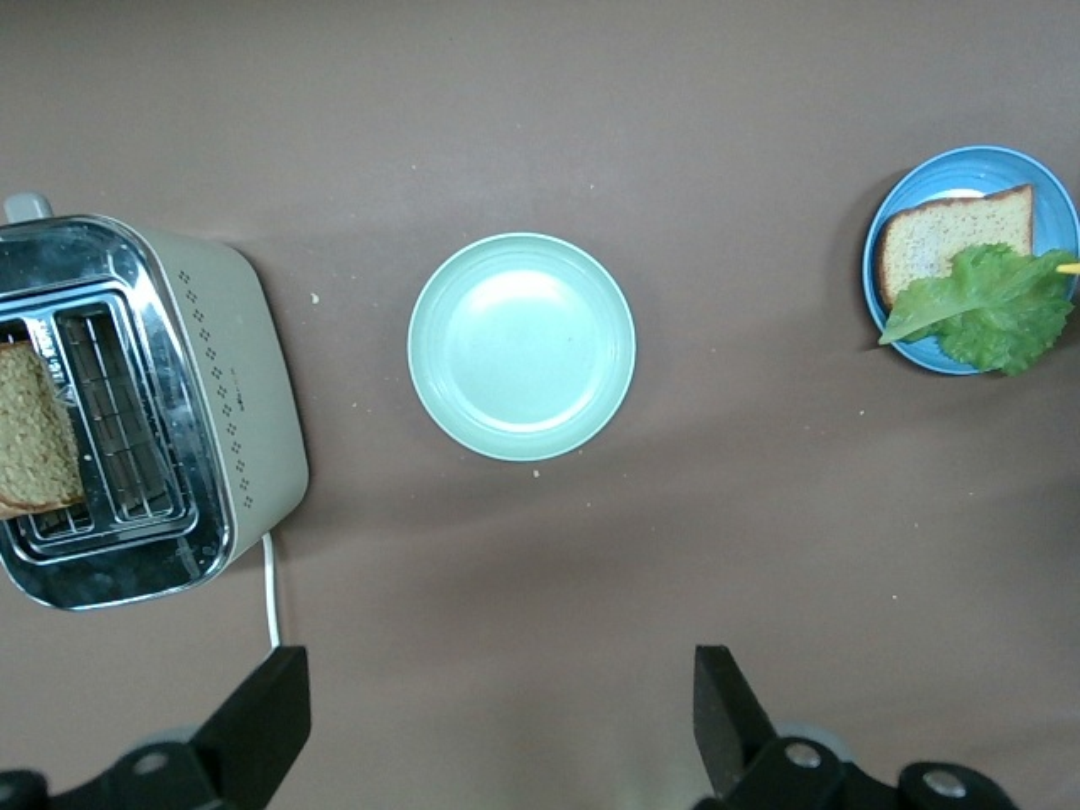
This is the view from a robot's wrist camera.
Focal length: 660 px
From the camera's view, relative to the toaster, the blue plate at pixel column 523, row 324 is on the right.
In this picture, the lettuce is positioned, with respect to the toaster, to the right.
If the blue plate at pixel column 523, row 324 were picked up and set down at the bread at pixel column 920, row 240, it would have traveled across the image to the right.
Pushing the toaster to the blue plate at pixel column 523, row 324 moves it, in depth from the camera, farther
